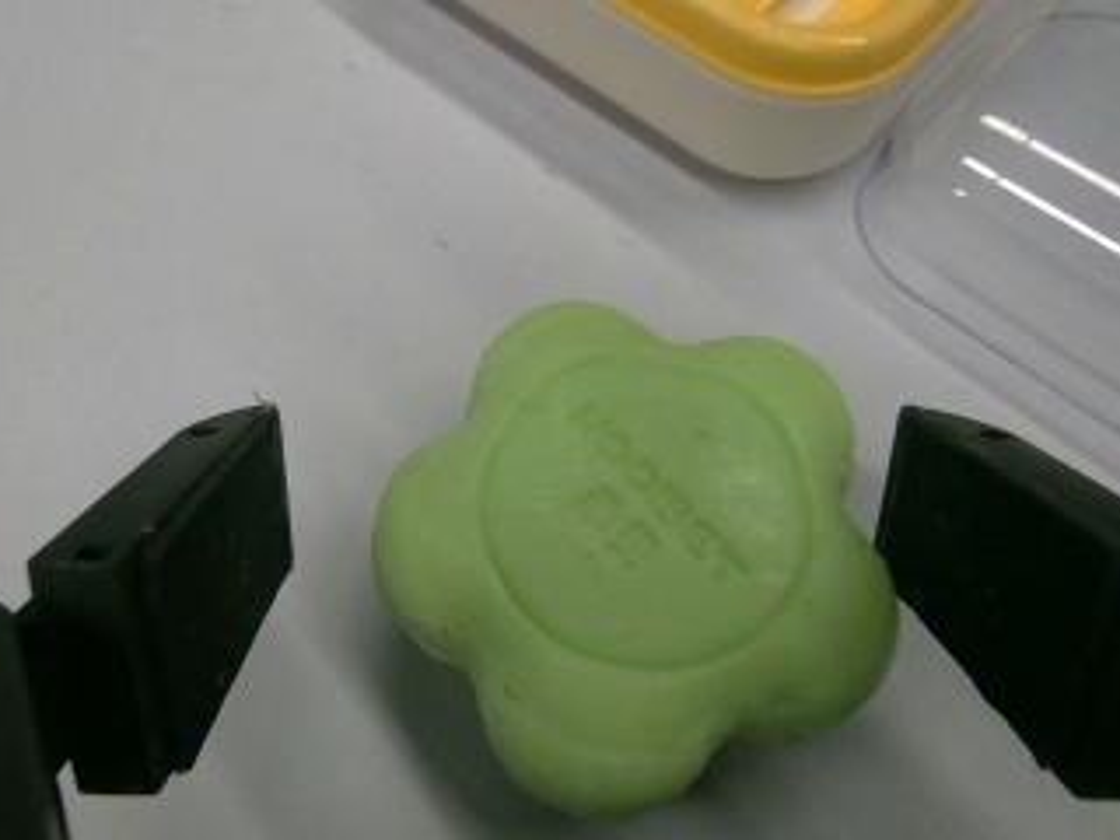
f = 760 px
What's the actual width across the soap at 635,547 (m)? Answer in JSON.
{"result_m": 0.059}
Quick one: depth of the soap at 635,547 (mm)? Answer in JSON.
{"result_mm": 85}
